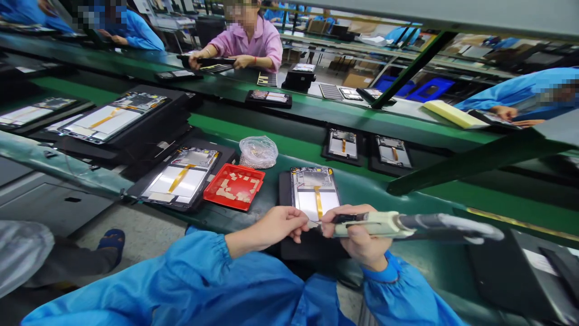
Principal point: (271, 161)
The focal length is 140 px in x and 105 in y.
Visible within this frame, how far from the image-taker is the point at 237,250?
0.22 m

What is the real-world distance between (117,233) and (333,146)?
1499 mm

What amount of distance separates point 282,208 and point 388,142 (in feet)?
2.05

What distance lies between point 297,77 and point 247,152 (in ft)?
2.50

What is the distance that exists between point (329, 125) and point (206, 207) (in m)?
0.67

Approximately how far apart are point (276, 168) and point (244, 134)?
0.754 ft

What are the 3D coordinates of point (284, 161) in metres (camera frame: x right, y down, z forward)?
(0.045, -0.001, 0.506)

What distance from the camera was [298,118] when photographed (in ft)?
2.38

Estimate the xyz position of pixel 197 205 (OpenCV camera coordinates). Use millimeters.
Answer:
(-182, 140, 351)

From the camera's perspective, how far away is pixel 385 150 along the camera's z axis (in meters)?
0.57

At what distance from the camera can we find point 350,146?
22.65 inches

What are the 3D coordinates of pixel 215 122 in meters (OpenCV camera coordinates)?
(-0.227, -0.211, 0.575)

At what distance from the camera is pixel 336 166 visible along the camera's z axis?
51.8 cm

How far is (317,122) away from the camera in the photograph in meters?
0.71

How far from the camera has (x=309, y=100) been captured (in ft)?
2.74

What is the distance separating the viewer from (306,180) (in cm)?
38.7

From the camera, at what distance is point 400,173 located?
1.687ft
